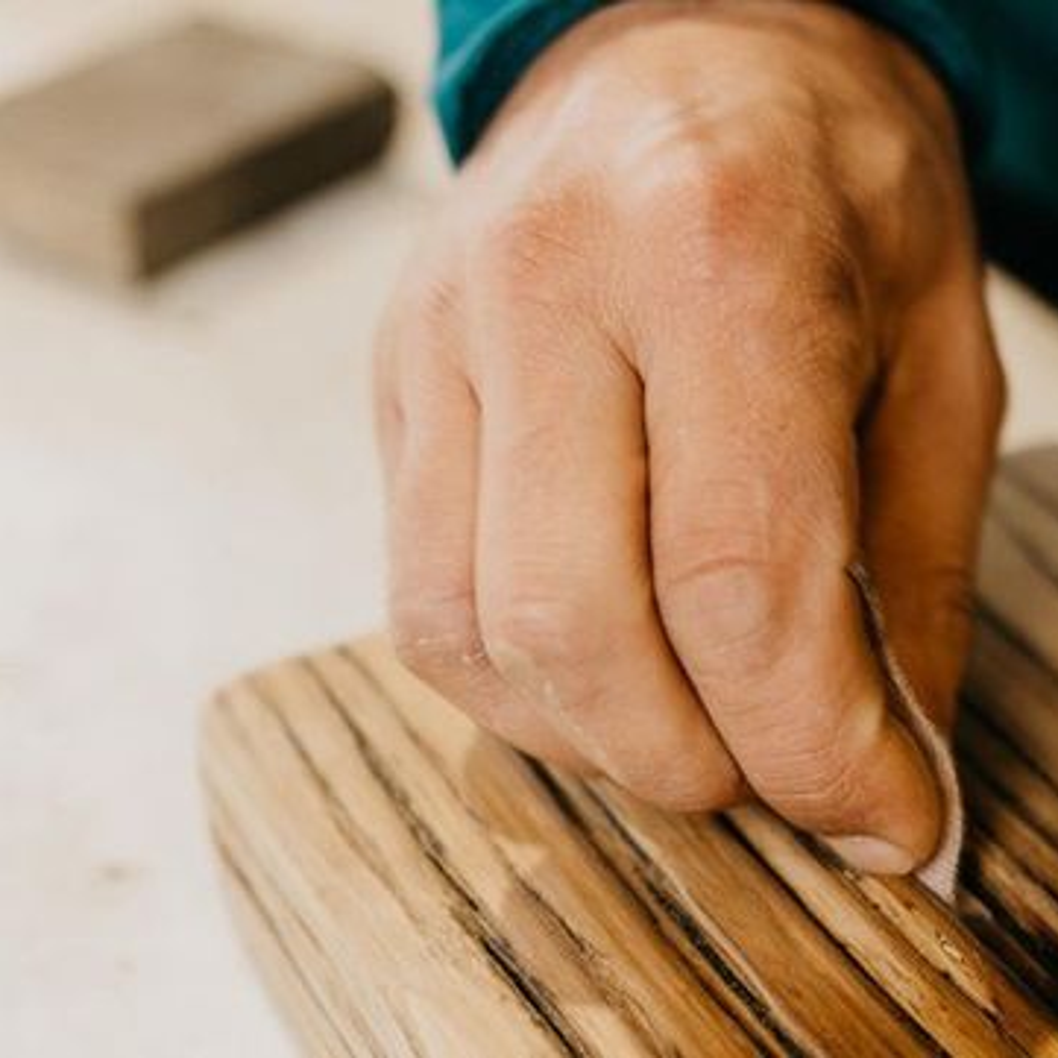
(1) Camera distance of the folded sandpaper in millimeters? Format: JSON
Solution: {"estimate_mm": 391}
